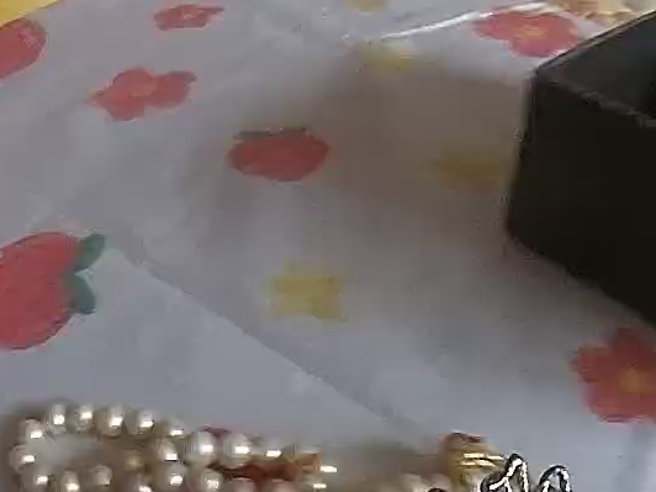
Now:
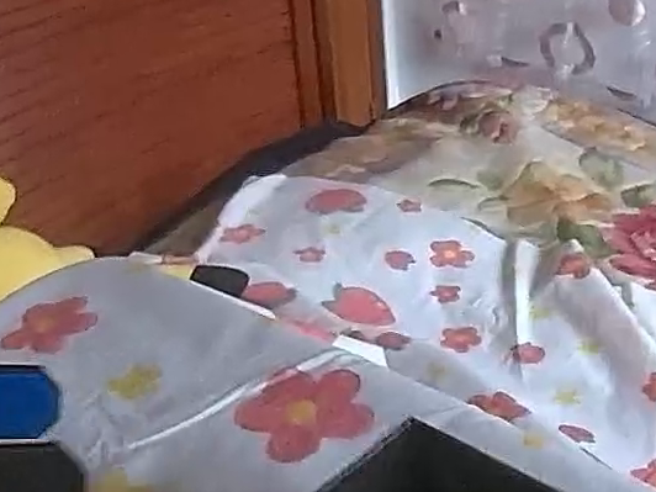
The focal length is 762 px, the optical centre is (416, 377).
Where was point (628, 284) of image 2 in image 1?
out of view
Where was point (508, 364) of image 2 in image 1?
hidden
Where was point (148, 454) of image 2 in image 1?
[402, 41]
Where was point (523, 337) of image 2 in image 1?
hidden
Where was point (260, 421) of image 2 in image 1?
[497, 33]
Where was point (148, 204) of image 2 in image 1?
out of view
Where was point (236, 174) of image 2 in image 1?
out of view
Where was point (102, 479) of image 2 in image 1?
[365, 51]
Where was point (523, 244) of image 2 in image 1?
hidden
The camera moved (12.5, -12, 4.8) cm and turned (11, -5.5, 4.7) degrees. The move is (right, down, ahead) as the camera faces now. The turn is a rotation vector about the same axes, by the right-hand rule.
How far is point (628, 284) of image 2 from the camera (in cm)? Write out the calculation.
In image 1: out of view, so can't triangulate
Estimated depth ~ 84.8 cm
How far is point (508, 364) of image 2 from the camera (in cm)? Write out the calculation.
In image 1: hidden, so can't triangulate
Estimated depth ~ 76.3 cm
